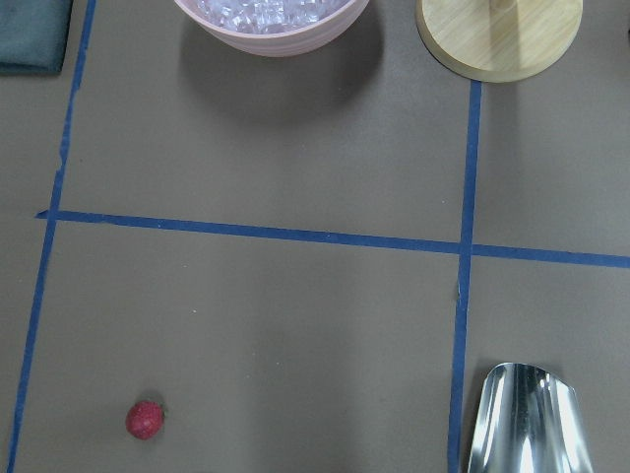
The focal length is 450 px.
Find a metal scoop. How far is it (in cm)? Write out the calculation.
Pixel: (523, 420)
Edges: (476, 417), (580, 417)
Apparent span = 580 - 476 = 104 px
Real span ≈ 8.2 cm
Depth = focal length · real span / apparent span = 450 · 8.2 / 104 = 35.5 cm
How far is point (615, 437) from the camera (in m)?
0.370
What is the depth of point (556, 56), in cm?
40.9
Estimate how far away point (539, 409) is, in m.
0.367
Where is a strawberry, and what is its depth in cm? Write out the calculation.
Pixel: (144, 420)
Edges: (127, 413), (162, 425)
Apparent span = √((162 - 127)² + (425 - 413)²) = 37 px
Real span ≈ 3.2 cm
Depth = focal length · real span / apparent span = 450 · 3.2 / 37 = 38.9 cm
